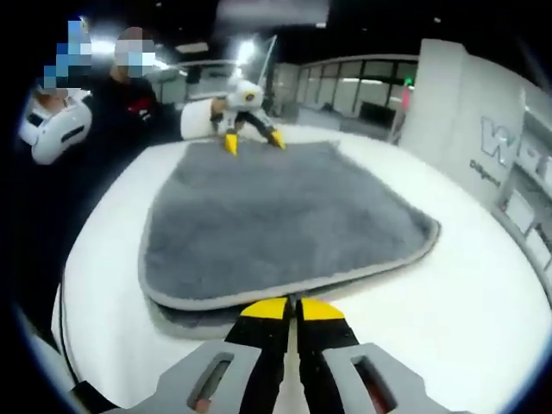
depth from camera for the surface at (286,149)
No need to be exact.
0.38 m
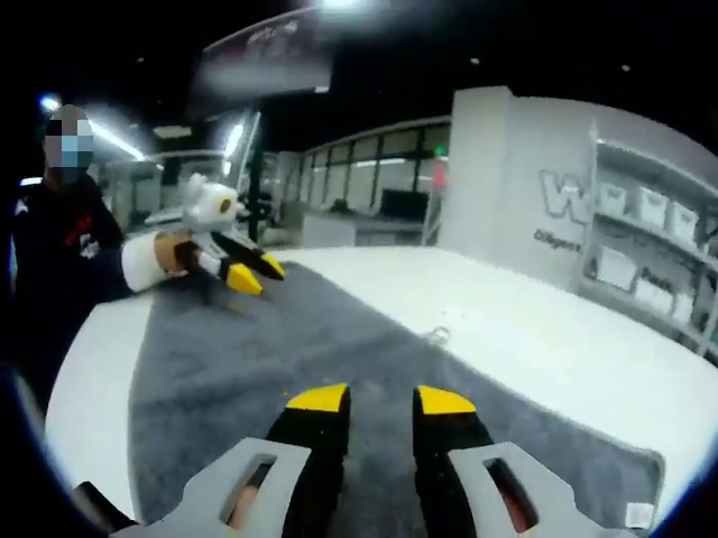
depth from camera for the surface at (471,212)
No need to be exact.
2.37 m
